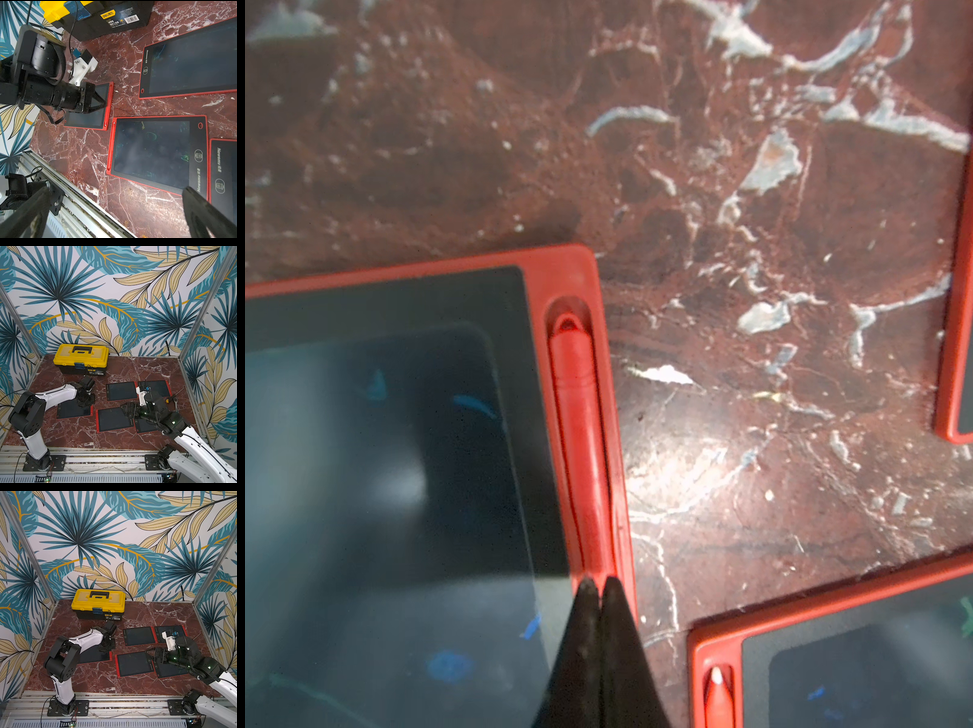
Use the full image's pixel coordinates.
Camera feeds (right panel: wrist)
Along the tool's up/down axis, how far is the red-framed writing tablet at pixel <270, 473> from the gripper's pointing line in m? up by 0.030 m
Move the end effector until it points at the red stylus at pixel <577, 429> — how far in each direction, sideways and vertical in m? left by 0.005 m / up by 0.034 m
